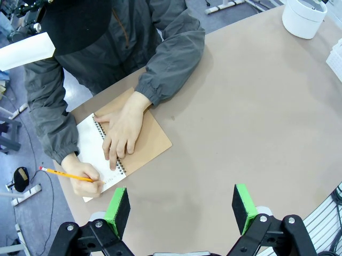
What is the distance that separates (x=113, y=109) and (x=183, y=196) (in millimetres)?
300

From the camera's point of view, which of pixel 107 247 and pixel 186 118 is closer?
pixel 107 247

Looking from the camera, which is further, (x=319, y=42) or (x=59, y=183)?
(x=59, y=183)

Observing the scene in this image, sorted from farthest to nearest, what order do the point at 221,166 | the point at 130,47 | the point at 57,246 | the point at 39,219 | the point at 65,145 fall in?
the point at 39,219
the point at 130,47
the point at 65,145
the point at 221,166
the point at 57,246

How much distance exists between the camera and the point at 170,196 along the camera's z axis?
0.44m

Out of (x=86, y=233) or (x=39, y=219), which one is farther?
(x=39, y=219)

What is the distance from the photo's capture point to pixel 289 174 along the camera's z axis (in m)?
0.41

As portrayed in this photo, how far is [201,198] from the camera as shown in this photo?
0.43 m

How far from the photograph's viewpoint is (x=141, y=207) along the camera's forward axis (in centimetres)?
43.9

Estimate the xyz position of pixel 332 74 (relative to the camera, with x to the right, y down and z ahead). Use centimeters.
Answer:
(53.3, -18.5, 45.4)

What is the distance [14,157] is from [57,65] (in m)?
1.71

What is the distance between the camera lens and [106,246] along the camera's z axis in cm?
7.9

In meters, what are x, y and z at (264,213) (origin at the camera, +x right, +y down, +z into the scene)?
(0.055, 0.049, 0.098)

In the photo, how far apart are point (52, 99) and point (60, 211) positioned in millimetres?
1236

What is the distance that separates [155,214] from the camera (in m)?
0.43

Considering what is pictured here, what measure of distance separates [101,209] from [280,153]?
474 millimetres

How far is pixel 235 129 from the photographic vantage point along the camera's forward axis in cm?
45.8

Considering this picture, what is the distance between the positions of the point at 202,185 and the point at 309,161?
0.29 metres

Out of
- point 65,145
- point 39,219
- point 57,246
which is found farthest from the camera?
point 39,219

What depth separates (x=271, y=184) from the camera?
1.339ft

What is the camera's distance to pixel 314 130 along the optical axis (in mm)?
423

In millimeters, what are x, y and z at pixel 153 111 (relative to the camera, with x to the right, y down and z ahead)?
(-44, -50, 503)

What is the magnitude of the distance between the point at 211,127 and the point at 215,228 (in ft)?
0.79
